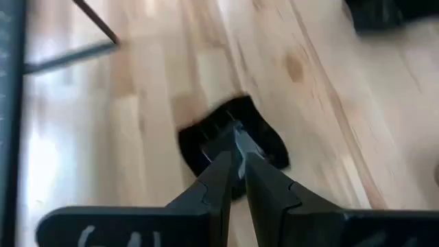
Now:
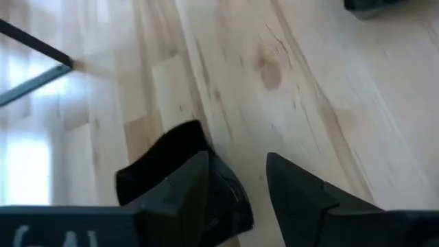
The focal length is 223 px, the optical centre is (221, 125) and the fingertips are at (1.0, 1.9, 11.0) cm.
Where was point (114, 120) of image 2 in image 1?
[160, 93]
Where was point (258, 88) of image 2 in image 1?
[285, 79]
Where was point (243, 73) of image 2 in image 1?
[274, 66]
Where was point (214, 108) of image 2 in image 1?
[250, 90]
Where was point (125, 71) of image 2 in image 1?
[170, 54]
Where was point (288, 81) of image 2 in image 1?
[308, 76]
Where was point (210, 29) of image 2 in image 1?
[249, 31]
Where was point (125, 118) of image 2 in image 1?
[171, 92]
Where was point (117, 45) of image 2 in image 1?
[163, 32]
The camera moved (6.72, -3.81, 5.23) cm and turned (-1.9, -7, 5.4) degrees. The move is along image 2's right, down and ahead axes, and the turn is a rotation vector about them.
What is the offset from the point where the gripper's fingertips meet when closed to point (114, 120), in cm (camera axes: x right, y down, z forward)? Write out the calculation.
Match in image 1: (160, 93)
Lens distortion: small
With the camera's turn undone = (160, 93) rotated by (1.9, 7, -5.4) degrees = (185, 91)
Disparity in x = 185 − 114 = 71 px
Pixels from centre = 185 − 221 = -36 px
Depth = (focal length × move right − pixels from centre × move ahead) ÷ disparity = (223 × 6.72 − (-36) × 5.23) ÷ 71 = (1498.56 − (-188.28)) ÷ 71 = 1686.84 ÷ 71 = 23.8 cm
Right of the camera = (x − centre x) × depth ÷ focal length = (114 − 221) × 23.8 ÷ 223 = -11.4 cm
Down from the camera = (y − centre y) × depth ÷ focal length = (120 − 125) × 23.8 ÷ 223 = -0.5 cm
Offset = (right, down, depth) − fingertips = (-11.4, -0.5, 23.8) − (1.0, 1.9, 11.0) = (-12.4, -2.4, 12.8) cm
Would the fingertips close on that exact spot? no
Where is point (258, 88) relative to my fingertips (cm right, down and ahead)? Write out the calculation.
Match in image 1: (285, 79)
Lens distortion: small
With the camera's turn undone = (285, 79) rotated by (1.9, 7, -5.4) degrees = (311, 62)
Disparity in x = 311 − 258 = 53 px
Pixels from centre = 311 − 221 = 90 px
Depth = (focal length × move right − pixels from centre × move ahead) ÷ disparity = (223 × 6.72 − 90 × 5.23) ÷ 53 = (1498.56 − 470.7) ÷ 53 = 1027.86 ÷ 53 = 19.4 cm
Right of the camera = (x − centre x) × depth ÷ focal length = (258 − 221) × 19.4 ÷ 223 = 3.2 cm
Down from the camera = (y − centre y) × depth ÷ focal length = (88 − 125) × 19.4 ÷ 223 = -3.2 cm
Offset = (right, down, depth) − fingertips = (3.2, -3.2, 19.4) − (1.0, 1.9, 11.0) = (2.2, -5.1, 8.4) cm
Would the fingertips close on that exact spot? no
